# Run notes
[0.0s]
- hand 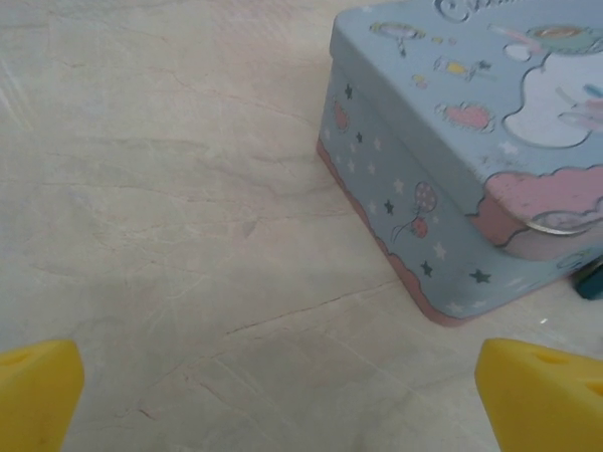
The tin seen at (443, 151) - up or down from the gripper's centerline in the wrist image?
Up.
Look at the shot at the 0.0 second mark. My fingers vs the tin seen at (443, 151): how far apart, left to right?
Right 53 mm.
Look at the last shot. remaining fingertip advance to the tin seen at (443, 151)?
Around 54 mm.
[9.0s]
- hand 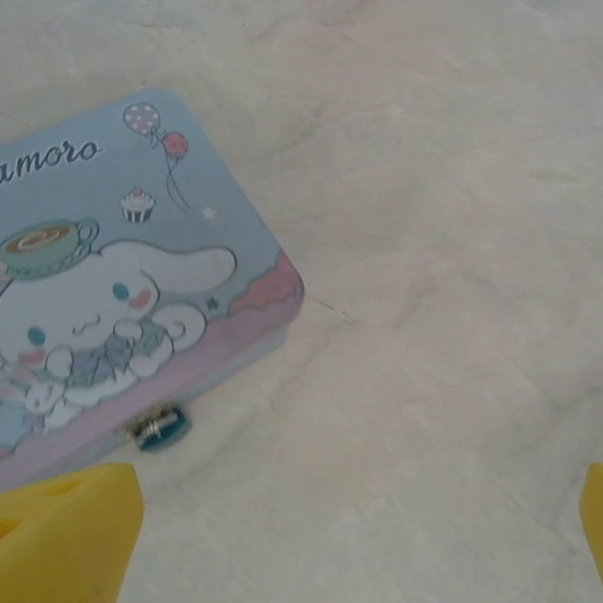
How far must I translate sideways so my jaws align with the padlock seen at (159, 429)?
Left 90 mm.
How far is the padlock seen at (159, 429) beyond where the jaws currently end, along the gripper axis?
Around 108 mm.
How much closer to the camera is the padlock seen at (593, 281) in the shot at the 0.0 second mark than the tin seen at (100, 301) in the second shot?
29 mm.
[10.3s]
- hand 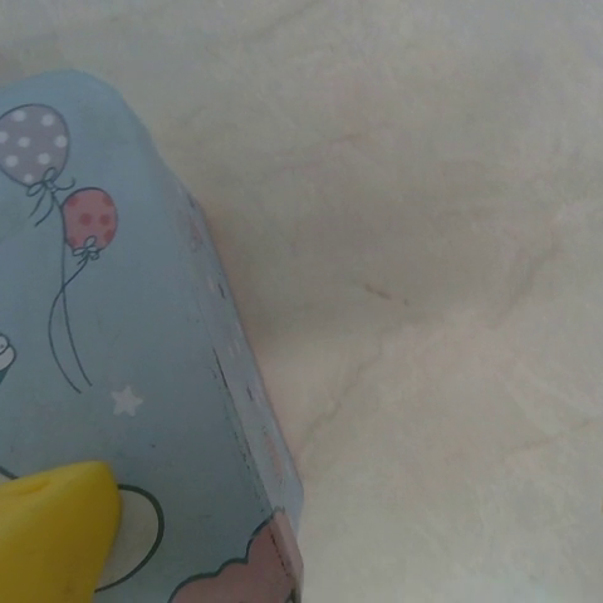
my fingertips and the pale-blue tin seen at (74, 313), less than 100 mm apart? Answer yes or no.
Yes.
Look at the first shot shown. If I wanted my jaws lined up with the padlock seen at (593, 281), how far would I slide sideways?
Right 137 mm.
